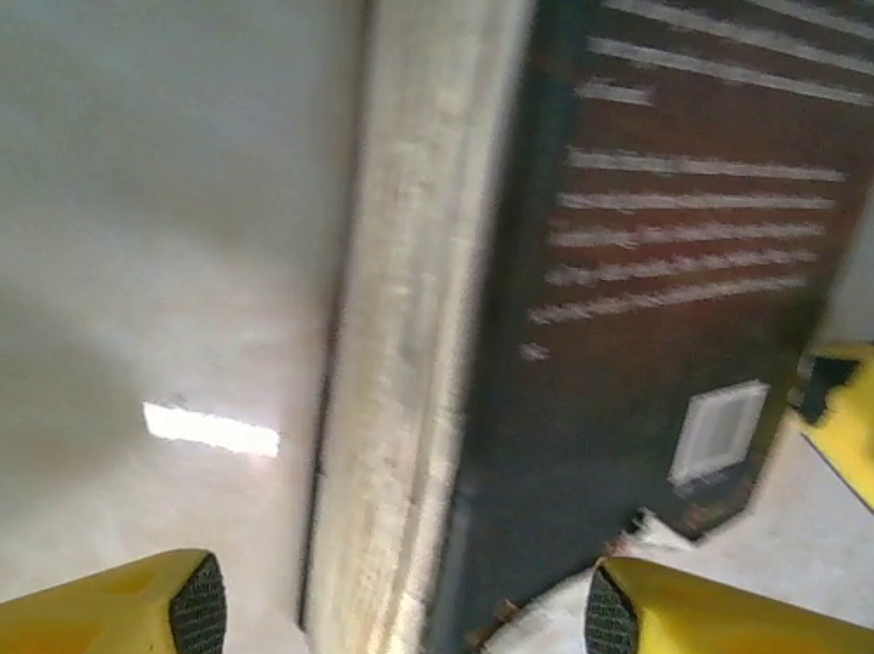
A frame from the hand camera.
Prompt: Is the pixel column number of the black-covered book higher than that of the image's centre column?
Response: yes

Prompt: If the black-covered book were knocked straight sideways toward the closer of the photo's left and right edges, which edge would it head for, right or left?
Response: right

